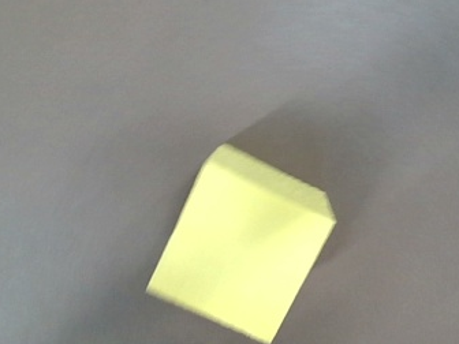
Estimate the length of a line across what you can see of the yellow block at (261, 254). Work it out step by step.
Physical size ≈ 5.8 cm
Endpoints: (181, 215), (305, 276)
Size in the image = √((305 − 181)² + (276 − 215)²) = 138 px
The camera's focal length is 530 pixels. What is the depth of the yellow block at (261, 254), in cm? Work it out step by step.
Distance = focal length × physical size ÷ size in the image = 530 × 5.8 ÷ 138 = 22.3 cm
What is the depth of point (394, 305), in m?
0.288
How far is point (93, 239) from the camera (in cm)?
28.5
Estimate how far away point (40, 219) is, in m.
0.284
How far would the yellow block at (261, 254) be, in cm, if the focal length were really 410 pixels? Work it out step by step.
Distance = focal length × physical size ÷ size in the image = 410 × 5.8 ÷ 138 = 17.2 cm
